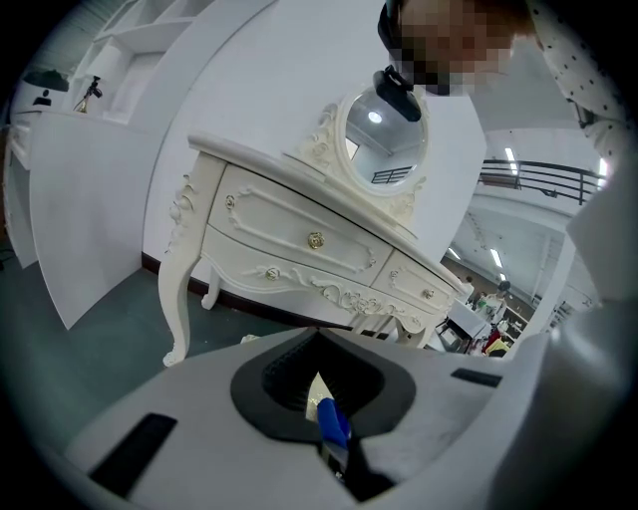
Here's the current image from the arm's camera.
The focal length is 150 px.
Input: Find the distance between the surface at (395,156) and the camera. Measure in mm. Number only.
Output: 657
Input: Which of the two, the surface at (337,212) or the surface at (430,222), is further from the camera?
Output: surface at (430,222)
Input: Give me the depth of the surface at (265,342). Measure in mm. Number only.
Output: 85
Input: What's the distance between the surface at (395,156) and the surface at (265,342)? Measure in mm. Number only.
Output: 918
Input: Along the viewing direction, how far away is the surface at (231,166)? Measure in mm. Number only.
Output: 216
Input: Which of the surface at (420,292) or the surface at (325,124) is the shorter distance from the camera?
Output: surface at (420,292)
